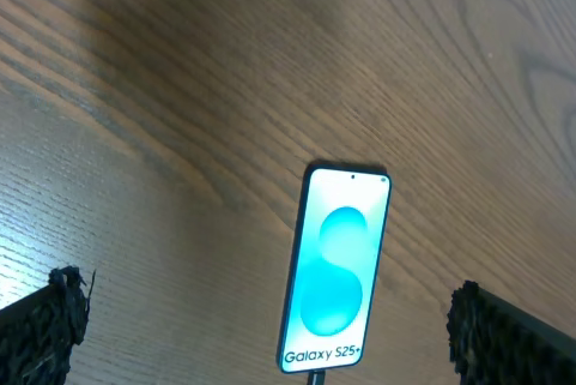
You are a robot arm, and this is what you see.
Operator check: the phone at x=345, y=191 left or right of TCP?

Easy: right.

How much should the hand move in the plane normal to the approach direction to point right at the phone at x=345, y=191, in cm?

You'd move 5.8 cm to the right and 6.9 cm down.

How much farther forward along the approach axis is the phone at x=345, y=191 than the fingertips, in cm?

I'd say 18.2 cm.

